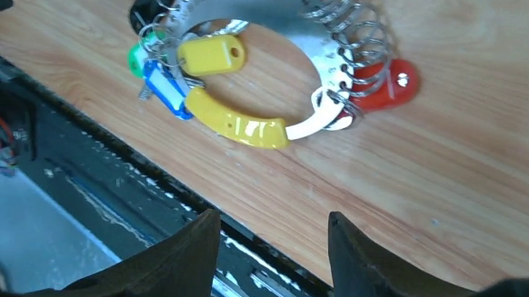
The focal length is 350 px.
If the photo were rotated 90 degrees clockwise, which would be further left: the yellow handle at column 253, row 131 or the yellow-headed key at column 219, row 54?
the yellow handle
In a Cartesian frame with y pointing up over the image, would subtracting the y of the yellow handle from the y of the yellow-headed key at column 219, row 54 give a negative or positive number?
positive
